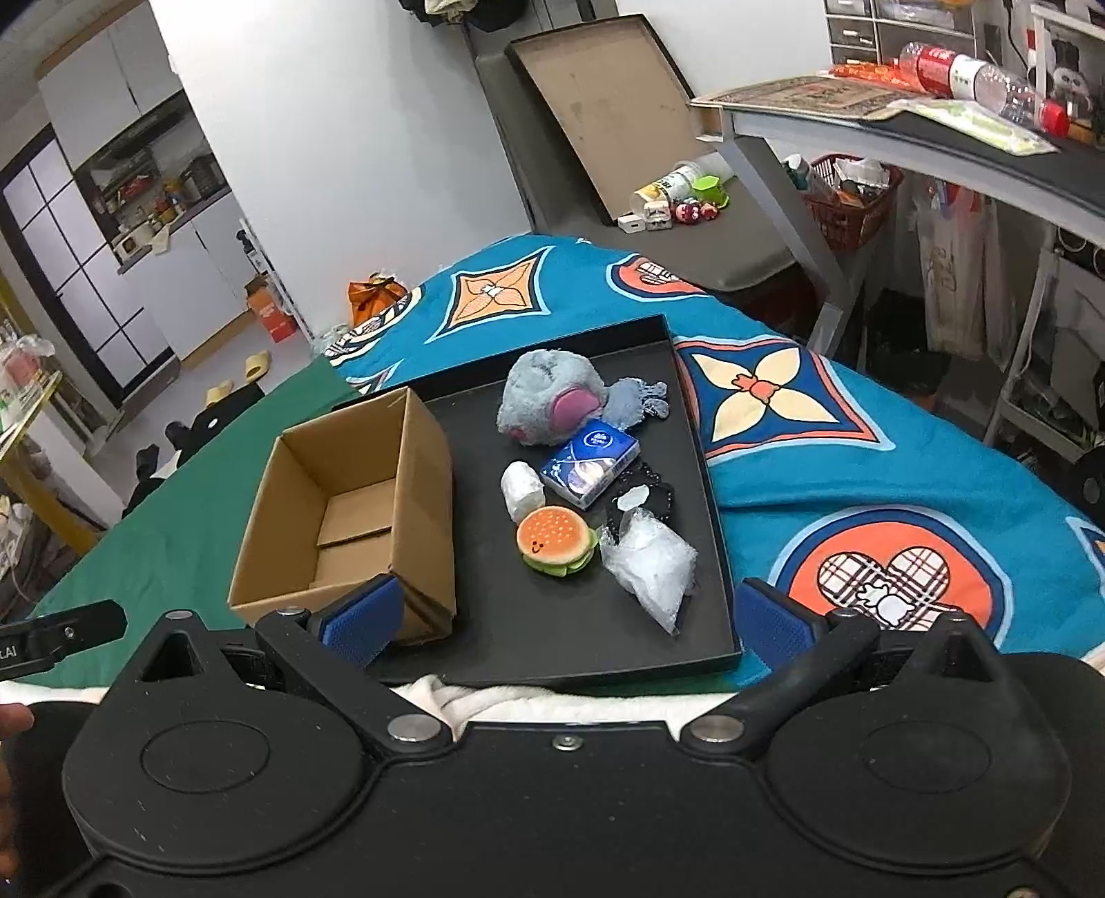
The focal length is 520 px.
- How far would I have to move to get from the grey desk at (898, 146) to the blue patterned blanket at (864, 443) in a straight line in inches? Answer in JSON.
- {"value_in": 9.1}
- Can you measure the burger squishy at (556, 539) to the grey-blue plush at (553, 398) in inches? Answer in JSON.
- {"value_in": 4.6}
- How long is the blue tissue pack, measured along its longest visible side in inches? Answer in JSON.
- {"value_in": 2.8}
